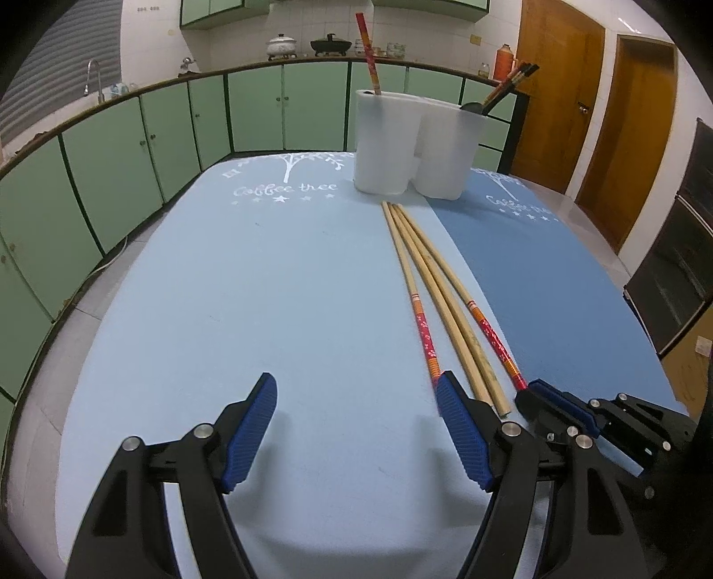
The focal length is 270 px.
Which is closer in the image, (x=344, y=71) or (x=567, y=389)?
(x=567, y=389)

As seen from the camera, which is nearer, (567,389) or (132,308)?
(567,389)

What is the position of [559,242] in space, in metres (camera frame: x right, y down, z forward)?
(0.273, -0.081, 0.286)

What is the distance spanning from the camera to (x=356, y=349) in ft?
0.546

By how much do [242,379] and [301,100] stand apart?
198.4 centimetres

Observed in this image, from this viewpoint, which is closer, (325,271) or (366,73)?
(325,271)

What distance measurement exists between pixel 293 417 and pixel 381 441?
4.8 cm

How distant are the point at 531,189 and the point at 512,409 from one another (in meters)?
2.480

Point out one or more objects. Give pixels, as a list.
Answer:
- red chopstick (368, 53)

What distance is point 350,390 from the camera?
0.484 ft

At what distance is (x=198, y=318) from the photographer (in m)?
0.172

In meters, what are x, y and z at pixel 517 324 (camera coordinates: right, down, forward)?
(0.126, 0.017, 0.187)

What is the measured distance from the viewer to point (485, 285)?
0.215 m

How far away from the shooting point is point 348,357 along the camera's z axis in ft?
0.532

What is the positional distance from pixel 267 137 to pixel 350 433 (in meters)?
2.165

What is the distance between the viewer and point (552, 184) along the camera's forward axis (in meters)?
1.995

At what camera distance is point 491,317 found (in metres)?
0.191

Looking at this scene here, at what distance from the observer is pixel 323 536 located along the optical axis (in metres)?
0.093
